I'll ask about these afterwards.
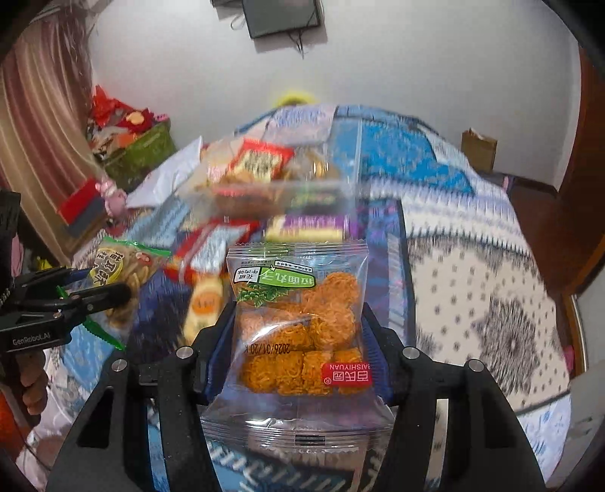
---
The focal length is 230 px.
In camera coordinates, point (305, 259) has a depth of 12.3cm.
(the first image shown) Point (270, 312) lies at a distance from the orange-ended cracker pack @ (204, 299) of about 13.1cm.
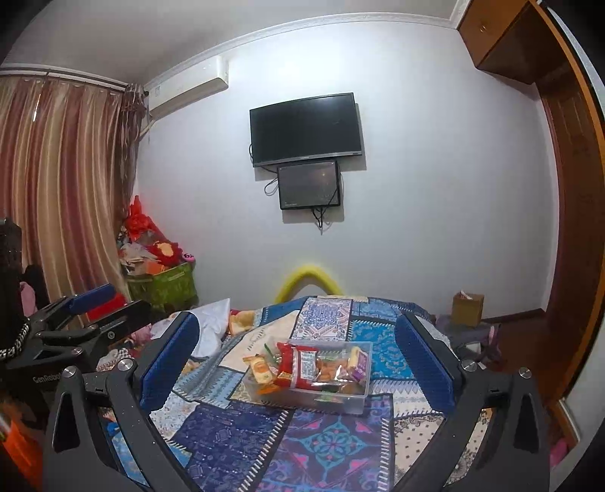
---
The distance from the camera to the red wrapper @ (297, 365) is 42.5cm.
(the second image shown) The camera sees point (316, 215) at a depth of 153.5cm.
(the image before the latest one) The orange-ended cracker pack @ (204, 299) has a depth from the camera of 21.1cm.
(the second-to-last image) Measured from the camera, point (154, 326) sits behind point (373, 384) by 15.3cm.
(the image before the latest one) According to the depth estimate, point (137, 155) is 120.1cm from the camera.
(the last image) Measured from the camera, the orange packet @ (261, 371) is 41.8cm away.
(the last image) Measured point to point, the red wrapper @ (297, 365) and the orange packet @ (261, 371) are 7.3cm apart.
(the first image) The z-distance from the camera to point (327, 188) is 24.2cm.
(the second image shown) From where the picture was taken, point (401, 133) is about 127.0cm away.
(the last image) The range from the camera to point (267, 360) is 47.6cm.
